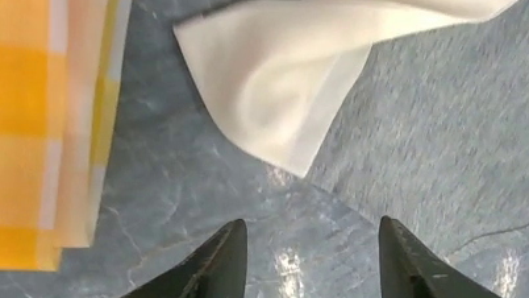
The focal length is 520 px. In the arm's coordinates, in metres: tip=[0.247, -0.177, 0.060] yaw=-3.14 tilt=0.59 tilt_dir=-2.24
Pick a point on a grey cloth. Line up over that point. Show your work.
Grey cloth: at (482, 132)
Where the gripper would land: (261, 165)
Offset right in the image ≈ 0.101 m
Offset up in the image ≈ -0.002 m
Image right, in the arm's axes = (cos(yaw), sin(yaw)) = (cos(-3.14), sin(-3.14)) = (-1.000, -0.002)
Image up, in the arm's axes = (-sin(yaw), cos(yaw)) = (0.002, -1.000)
Move = offset right × image right + offset up × image up = 0.101 × (-1.000, -0.002) + (-0.002) × (0.002, -1.000) = (-0.101, 0.002) m
Goal = tip + move = (0.247, -0.177) + (-0.101, 0.002) = (0.146, -0.175) m
Length of the move = √((-0.101)² + 0.002²) = 0.101 m
Lined up before the move (within 0.02 m)? 0.101 ≥ 0.02, so no
